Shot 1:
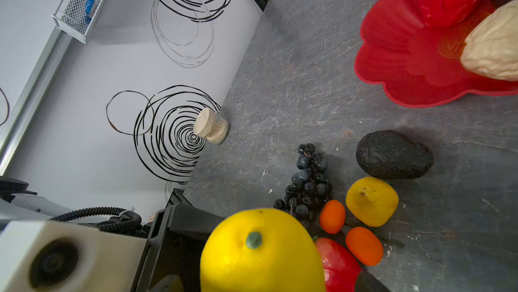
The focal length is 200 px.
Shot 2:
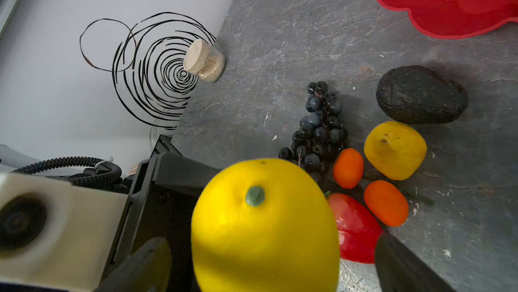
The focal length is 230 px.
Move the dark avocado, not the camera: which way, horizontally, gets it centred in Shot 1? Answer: Left.
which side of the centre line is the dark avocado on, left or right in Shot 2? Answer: Right.
